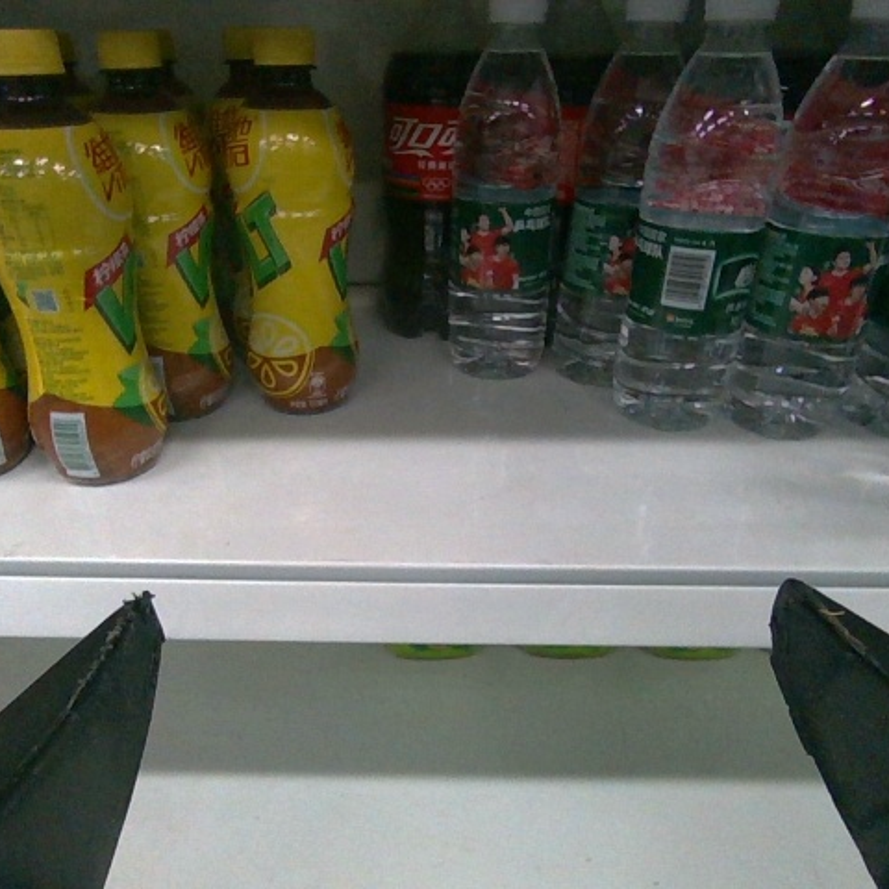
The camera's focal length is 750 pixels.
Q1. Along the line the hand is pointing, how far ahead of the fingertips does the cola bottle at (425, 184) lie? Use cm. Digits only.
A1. 44.0

